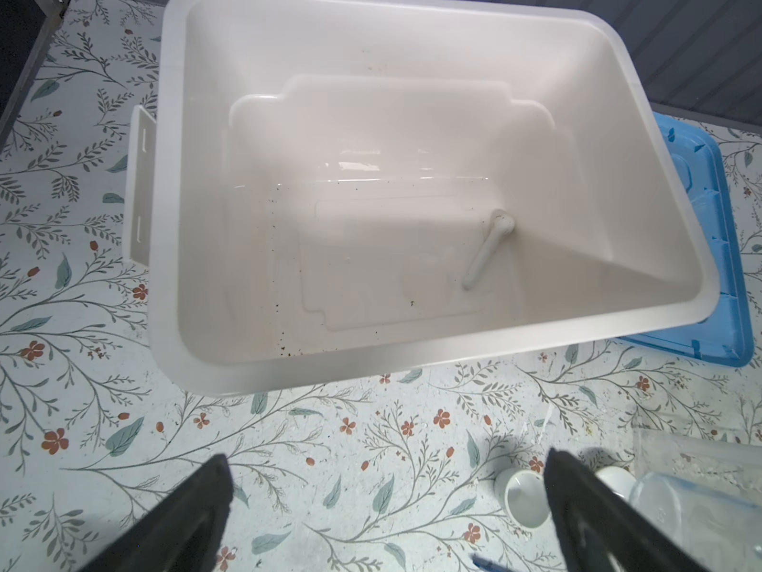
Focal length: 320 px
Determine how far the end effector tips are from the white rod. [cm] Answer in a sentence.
The separation between the fingertips and the white rod measures 31.2 centimetres.
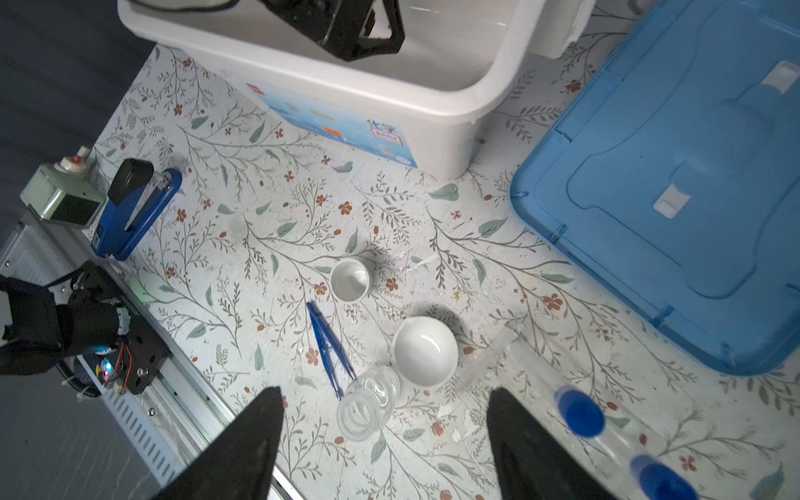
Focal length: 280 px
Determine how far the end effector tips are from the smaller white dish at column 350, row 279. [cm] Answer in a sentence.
The separation between the fingertips and the smaller white dish at column 350, row 279 measures 23.3 centimetres.
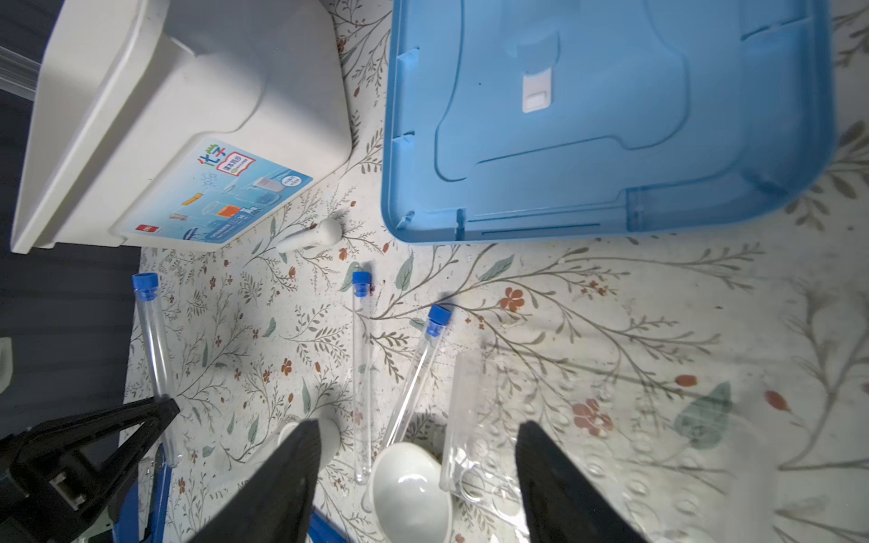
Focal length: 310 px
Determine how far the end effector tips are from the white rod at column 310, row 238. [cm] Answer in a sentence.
The separation between the fingertips and the white rod at column 310, row 238 measures 23.8 centimetres.
